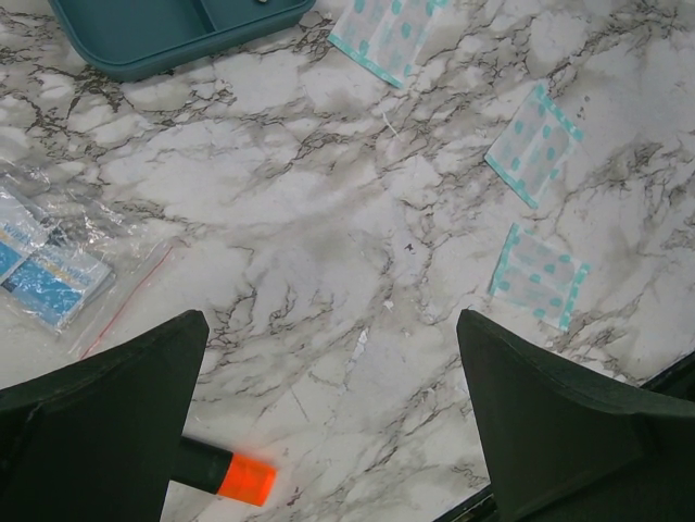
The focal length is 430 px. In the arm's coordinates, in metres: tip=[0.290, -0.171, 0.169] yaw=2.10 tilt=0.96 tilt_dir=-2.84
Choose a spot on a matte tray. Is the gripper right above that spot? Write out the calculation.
Matte tray: pixel (131, 38)
Spot straight below the gripper: (272, 303)
Error right in the image ~ -0.092 m
Error up in the image ~ 0.168 m
Image right, in the arm's axes = (cos(yaw), sin(yaw)) = (cos(2.10), sin(2.10)) = (-0.505, 0.863)
Image up, in the arm's axes = (-sin(yaw), cos(yaw)) = (-0.863, -0.505)
Move = error right * image right + error up * image up = -0.092 * (-0.505, 0.863) + 0.168 * (-0.863, -0.505) = (-0.099, -0.164) m
Goal = tip + move = (0.290, -0.171) + (-0.099, -0.164) = (0.191, -0.335) m
Distance to move = sqrt((-0.099)**2 + (-0.164)**2) = 0.192 m
Lined up (within 0.02 m)? 0.192 >= 0.02, so no
